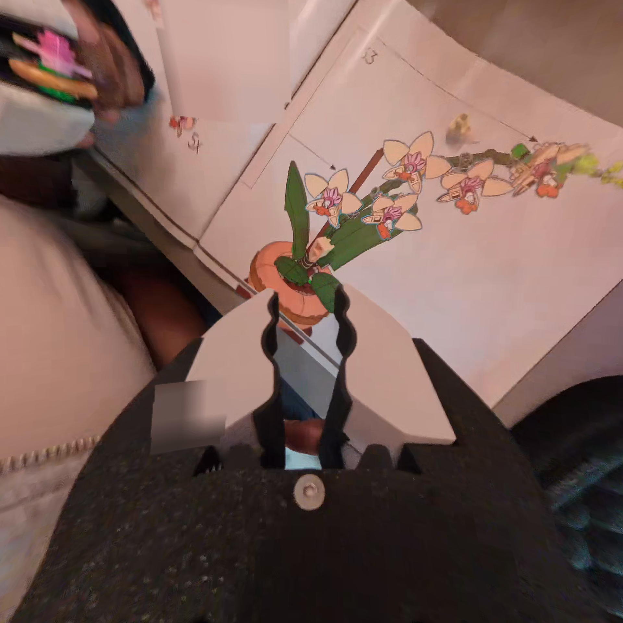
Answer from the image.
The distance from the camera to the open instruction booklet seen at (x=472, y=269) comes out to 13 centimeters.
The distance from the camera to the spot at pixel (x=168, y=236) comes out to 19 centimeters.
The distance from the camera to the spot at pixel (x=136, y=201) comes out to 20 centimeters.
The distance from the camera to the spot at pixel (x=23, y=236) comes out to 16 centimeters.
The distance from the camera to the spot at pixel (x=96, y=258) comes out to 23 centimeters.
